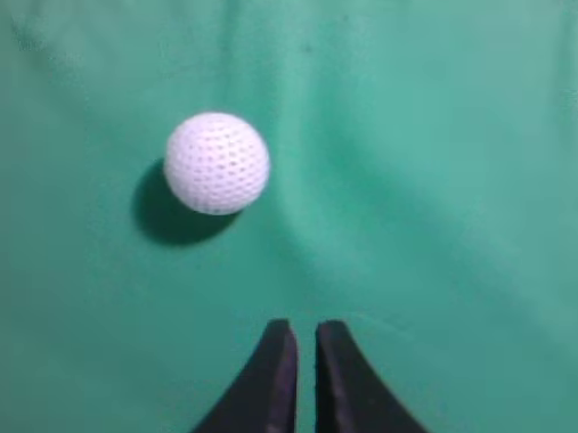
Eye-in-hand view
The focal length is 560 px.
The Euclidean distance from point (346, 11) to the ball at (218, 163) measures 9.6 centimeters.
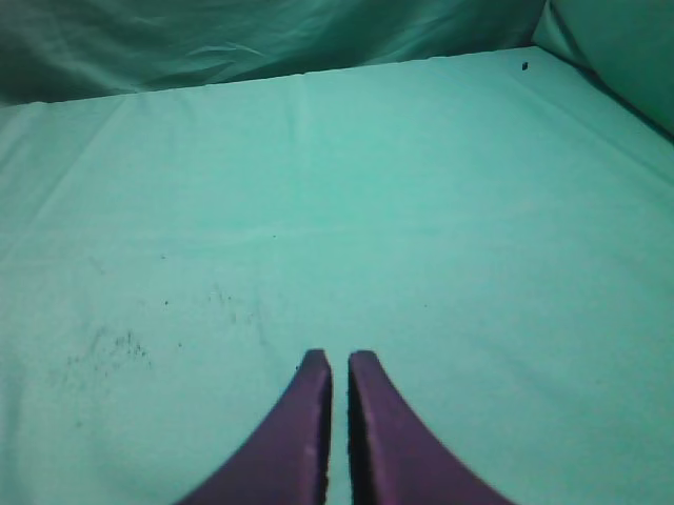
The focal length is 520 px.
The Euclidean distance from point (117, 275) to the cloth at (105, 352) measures 7.9 centimeters.
